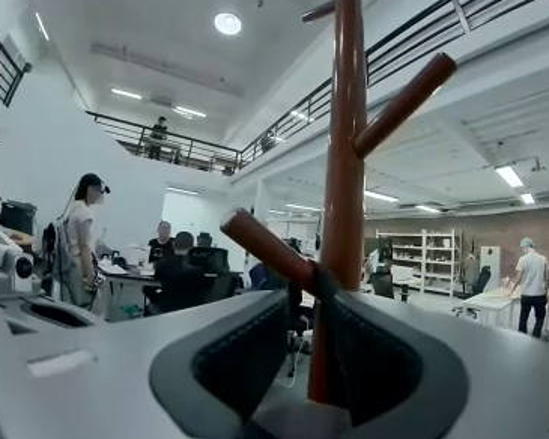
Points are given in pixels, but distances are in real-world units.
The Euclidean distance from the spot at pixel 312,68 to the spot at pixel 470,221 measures 18.6 feet.
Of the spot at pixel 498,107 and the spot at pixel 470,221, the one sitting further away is the spot at pixel 470,221.
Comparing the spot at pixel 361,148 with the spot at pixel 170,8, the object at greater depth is the spot at pixel 170,8.
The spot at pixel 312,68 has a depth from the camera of 14.0 feet.
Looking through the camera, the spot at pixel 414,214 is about 16.8 feet away.
